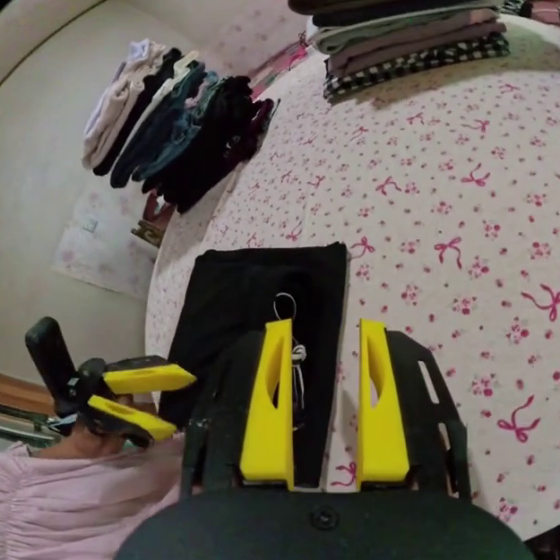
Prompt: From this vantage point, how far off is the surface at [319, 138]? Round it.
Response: 21 in

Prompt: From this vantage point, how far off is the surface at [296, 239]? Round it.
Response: 17 in

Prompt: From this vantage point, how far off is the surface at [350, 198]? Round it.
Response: 15 in

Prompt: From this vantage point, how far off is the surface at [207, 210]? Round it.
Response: 32 in

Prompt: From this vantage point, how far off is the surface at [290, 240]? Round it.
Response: 17 in

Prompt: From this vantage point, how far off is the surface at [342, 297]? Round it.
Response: 12 in

